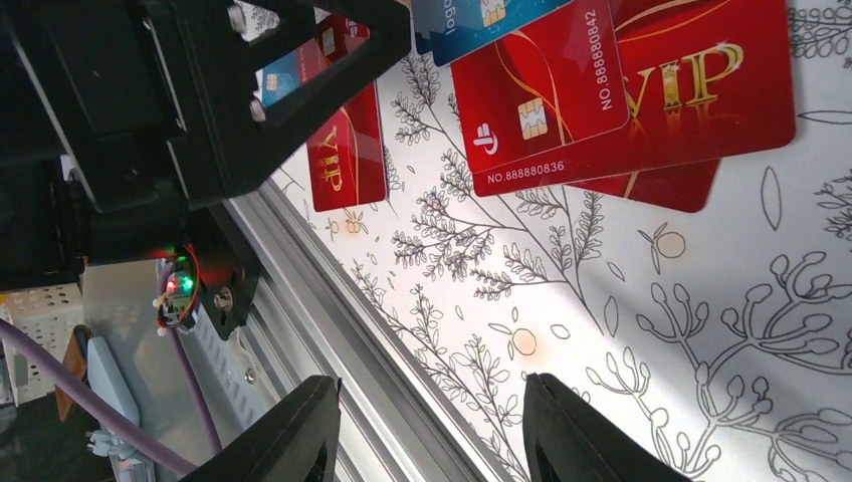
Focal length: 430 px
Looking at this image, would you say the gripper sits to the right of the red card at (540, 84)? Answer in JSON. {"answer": false}
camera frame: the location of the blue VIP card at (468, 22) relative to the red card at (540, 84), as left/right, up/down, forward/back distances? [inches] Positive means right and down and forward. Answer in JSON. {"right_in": -1, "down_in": -1, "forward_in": 1}
